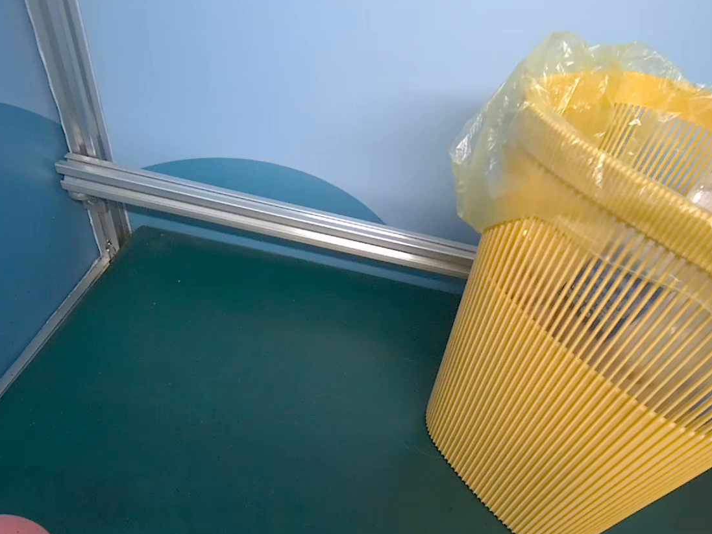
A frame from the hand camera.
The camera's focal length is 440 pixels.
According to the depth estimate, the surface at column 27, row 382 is 401 mm from the camera.
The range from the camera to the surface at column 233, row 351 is 470 mm.
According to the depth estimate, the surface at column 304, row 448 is 397 mm from the camera.
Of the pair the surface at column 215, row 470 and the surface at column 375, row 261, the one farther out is the surface at column 375, row 261.
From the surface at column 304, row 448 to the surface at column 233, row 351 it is 133 mm.
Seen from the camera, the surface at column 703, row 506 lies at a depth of 421 mm.
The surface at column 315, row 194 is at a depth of 563 mm.
